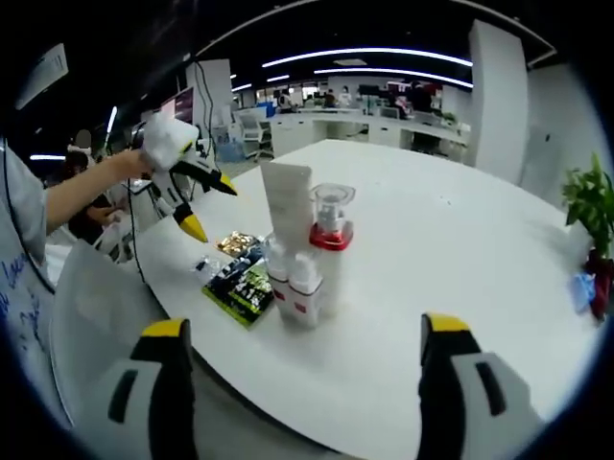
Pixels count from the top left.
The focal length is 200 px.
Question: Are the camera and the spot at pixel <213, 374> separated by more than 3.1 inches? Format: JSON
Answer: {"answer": true}

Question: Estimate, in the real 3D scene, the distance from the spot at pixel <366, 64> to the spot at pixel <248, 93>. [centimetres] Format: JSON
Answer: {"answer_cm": 325.5}

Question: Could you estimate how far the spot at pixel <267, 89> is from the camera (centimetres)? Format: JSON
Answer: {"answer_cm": 455.1}

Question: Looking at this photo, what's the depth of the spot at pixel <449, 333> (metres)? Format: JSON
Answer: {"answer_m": 0.067}

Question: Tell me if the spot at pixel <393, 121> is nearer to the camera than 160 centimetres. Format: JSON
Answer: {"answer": false}

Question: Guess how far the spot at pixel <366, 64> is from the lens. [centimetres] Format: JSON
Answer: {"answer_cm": 372.4}

